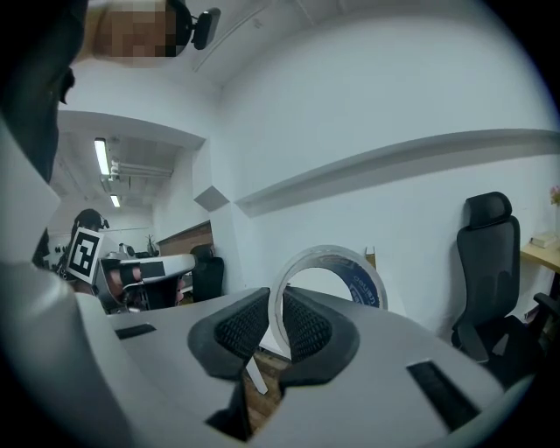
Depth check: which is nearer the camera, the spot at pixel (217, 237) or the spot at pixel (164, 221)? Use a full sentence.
Comparing the spot at pixel (217, 237) with the spot at pixel (164, 221), the nearer to the camera is the spot at pixel (217, 237).

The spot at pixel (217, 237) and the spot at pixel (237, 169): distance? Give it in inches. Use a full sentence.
The spot at pixel (217, 237) and the spot at pixel (237, 169) are 26.1 in apart.

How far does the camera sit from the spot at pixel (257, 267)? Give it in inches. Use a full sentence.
In camera coordinates, the spot at pixel (257, 267) has a depth of 45.5 in.

